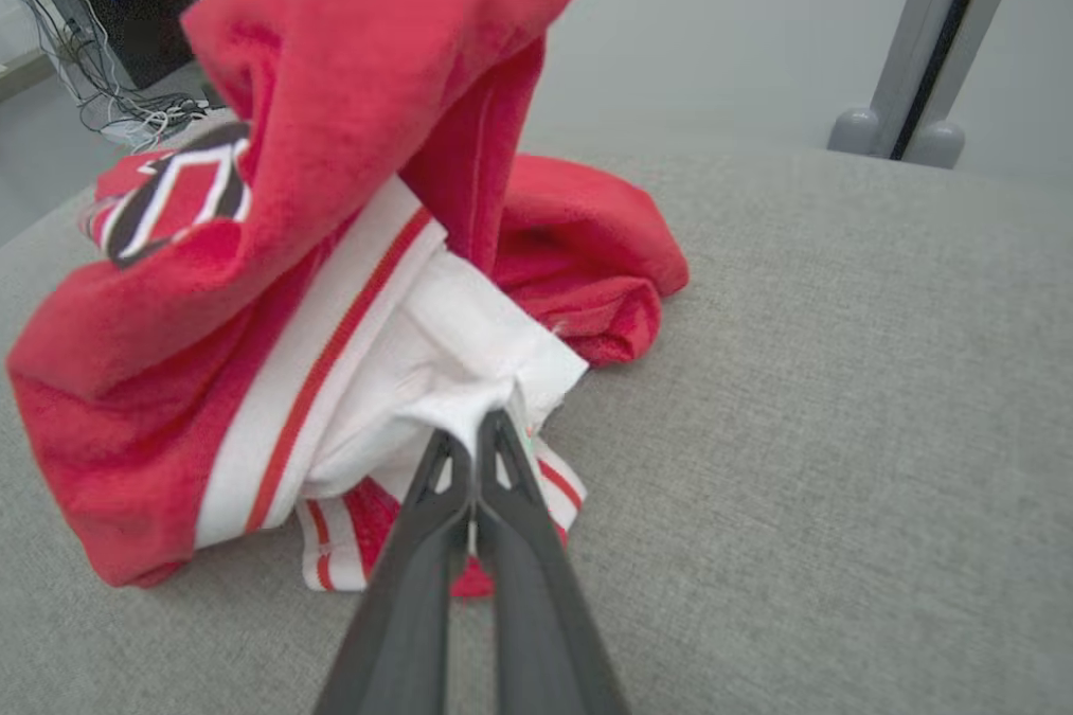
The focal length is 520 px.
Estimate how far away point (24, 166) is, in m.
2.14
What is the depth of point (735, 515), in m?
0.14
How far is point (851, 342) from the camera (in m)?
0.17
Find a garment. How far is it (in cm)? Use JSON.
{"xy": [417, 75], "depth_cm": 7.7}
